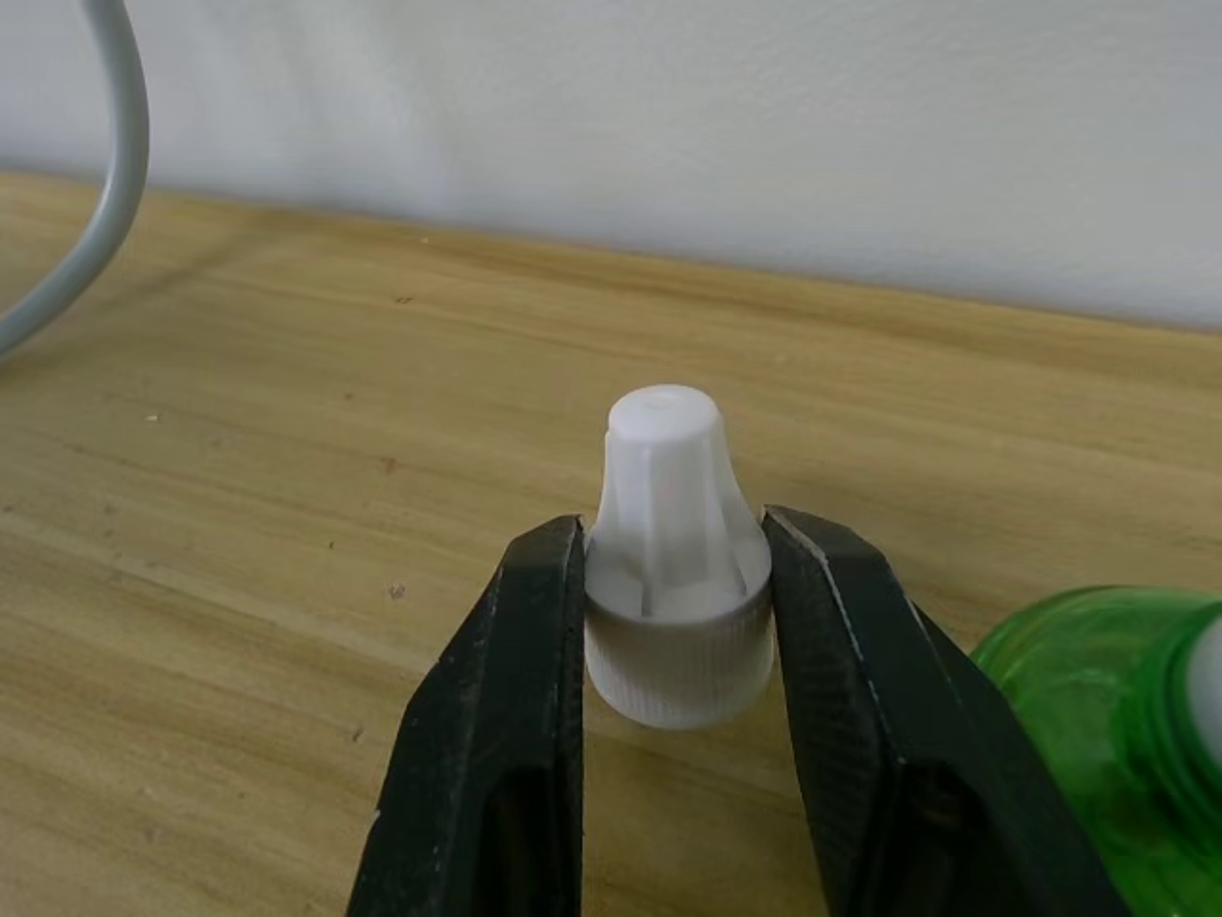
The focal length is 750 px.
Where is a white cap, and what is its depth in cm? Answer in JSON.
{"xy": [676, 553], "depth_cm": 8.8}
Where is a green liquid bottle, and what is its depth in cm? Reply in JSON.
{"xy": [1110, 673], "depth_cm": 7.3}
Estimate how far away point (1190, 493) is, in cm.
12.4
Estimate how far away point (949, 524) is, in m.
0.12
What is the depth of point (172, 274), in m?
0.19
